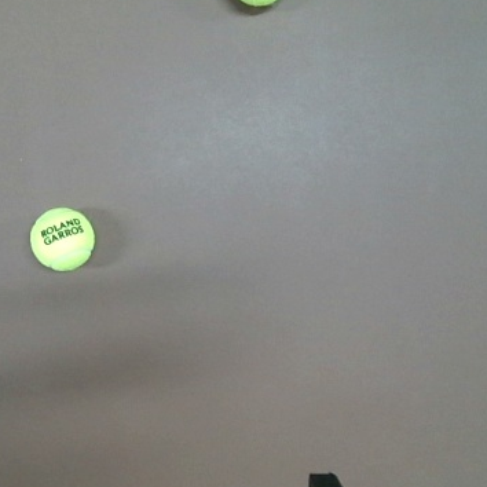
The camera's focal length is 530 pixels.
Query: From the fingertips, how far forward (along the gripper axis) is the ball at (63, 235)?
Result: 15.7 in
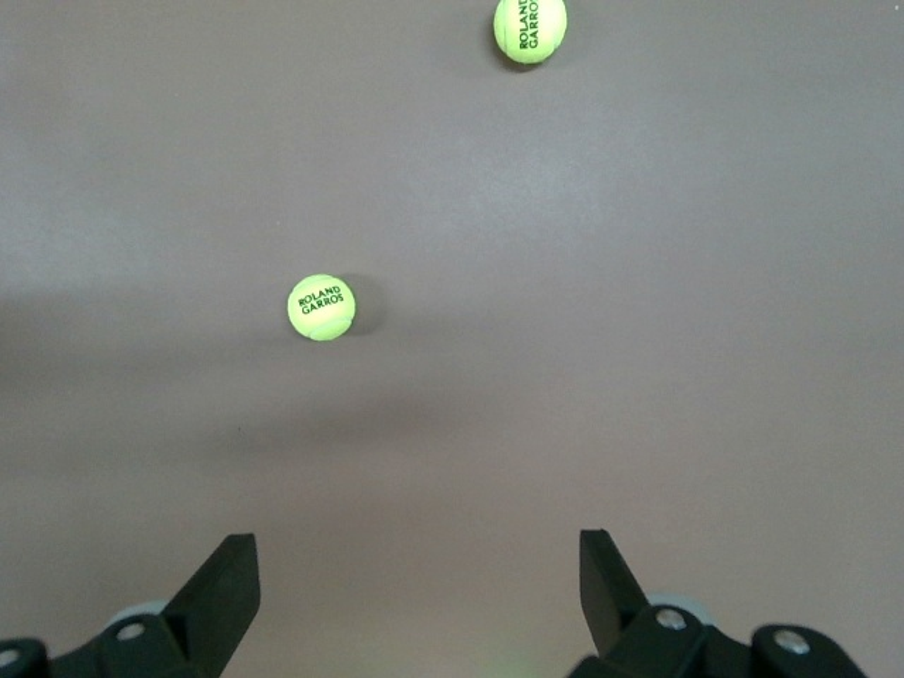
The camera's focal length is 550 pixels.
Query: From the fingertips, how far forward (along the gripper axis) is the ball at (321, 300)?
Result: 15.1 in
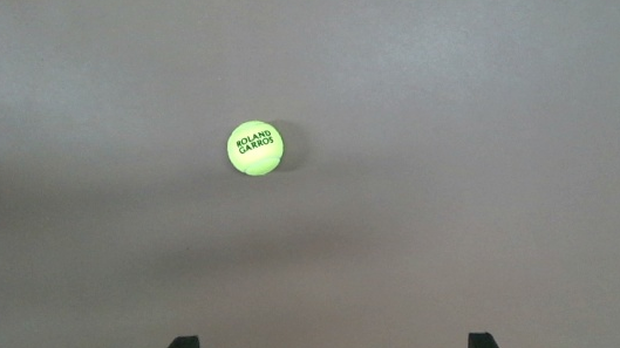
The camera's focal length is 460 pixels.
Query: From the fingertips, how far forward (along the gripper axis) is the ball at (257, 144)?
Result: 15.2 in
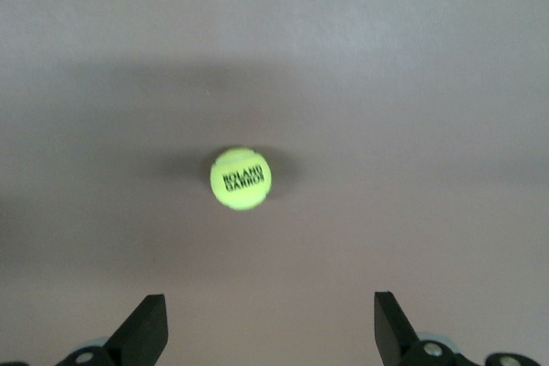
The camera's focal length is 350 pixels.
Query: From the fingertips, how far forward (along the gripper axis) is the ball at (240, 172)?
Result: 8.3 in
